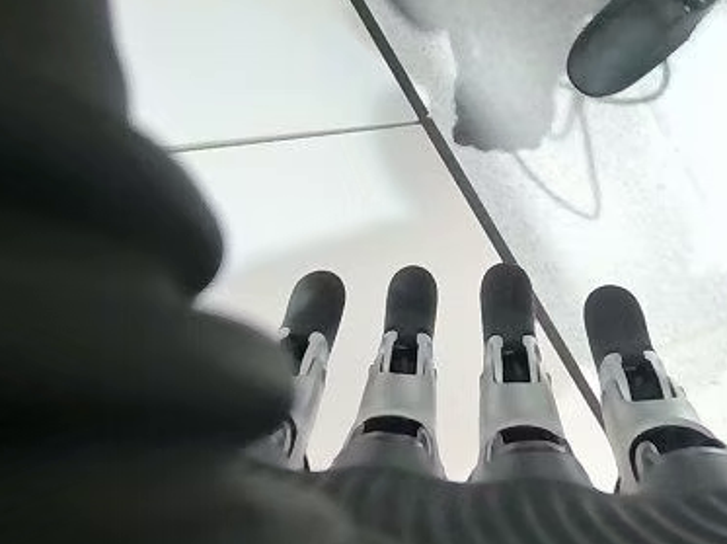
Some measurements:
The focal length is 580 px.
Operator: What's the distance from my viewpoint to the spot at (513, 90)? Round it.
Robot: Around 51 centimetres.
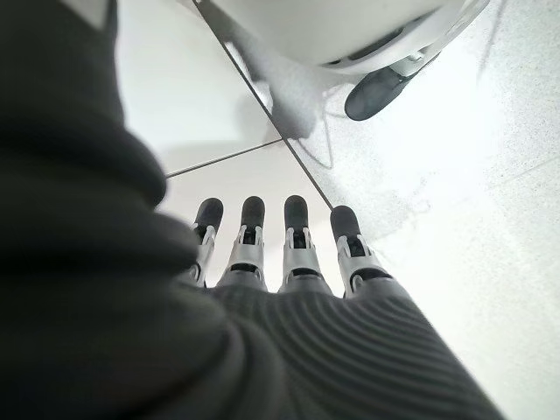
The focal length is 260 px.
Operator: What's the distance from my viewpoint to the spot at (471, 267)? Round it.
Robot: Around 50 centimetres.
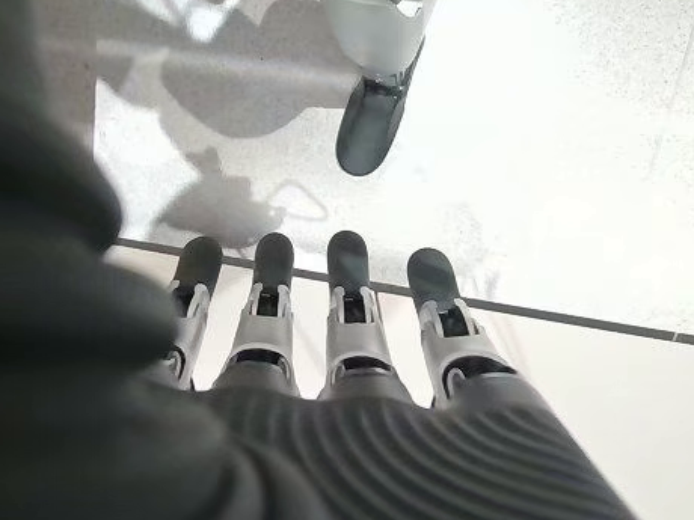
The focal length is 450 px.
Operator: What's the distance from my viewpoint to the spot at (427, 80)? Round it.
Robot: Around 53 centimetres.
